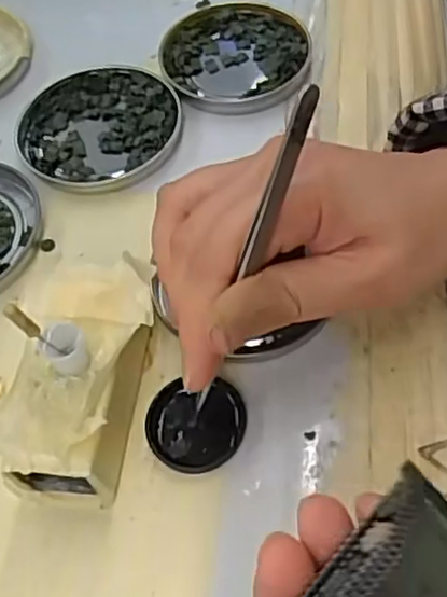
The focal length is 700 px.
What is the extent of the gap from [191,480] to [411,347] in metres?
0.098

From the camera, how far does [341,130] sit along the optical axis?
0.343 meters

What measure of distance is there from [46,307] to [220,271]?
0.256ft

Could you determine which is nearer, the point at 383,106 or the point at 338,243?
the point at 338,243

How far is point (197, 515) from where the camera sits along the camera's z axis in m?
0.256

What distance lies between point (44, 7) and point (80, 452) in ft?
1.014

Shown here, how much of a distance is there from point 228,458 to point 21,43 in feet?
0.859

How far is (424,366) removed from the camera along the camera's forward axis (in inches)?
10.66

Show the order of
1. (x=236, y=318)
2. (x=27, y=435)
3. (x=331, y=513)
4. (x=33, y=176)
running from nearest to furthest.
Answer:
(x=331, y=513) < (x=236, y=318) < (x=27, y=435) < (x=33, y=176)

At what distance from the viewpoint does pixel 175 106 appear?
35.0 centimetres

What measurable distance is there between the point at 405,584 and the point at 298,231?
112 mm

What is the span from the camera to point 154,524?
25.6 centimetres

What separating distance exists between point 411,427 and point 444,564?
10.2 cm

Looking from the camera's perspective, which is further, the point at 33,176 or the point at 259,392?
the point at 33,176

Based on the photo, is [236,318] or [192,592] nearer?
[236,318]

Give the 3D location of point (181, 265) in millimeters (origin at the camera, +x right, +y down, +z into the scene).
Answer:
(-14, -12, 242)

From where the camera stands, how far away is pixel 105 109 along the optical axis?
14.27 inches

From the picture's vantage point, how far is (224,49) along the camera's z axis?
14.80 inches

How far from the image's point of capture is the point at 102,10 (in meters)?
0.423

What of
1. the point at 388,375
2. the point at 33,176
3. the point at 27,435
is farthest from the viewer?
the point at 33,176

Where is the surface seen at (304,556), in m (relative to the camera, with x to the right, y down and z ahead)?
(0.019, 0.059, 0.166)

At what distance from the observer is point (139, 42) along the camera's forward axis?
444 millimetres

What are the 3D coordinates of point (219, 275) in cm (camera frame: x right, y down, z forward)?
(-0.1, -0.8, 22.5)
